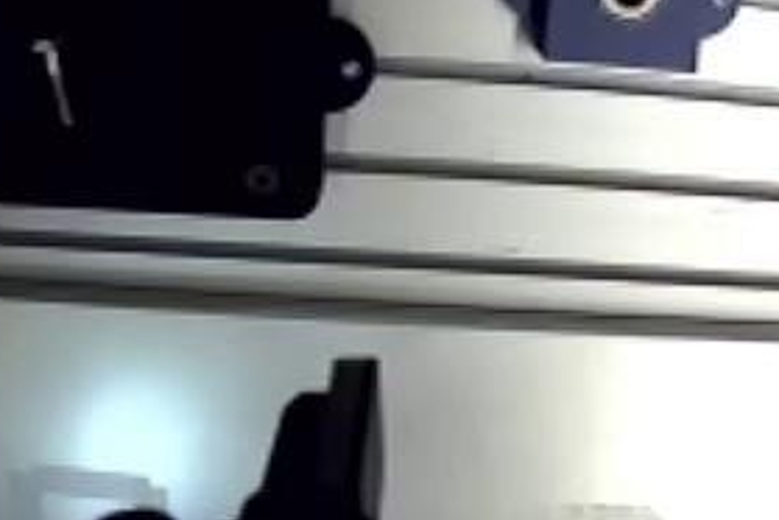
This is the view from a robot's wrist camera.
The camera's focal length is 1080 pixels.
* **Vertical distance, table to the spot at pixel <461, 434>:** 0.0 inches.
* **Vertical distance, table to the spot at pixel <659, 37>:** 1.0 inches.
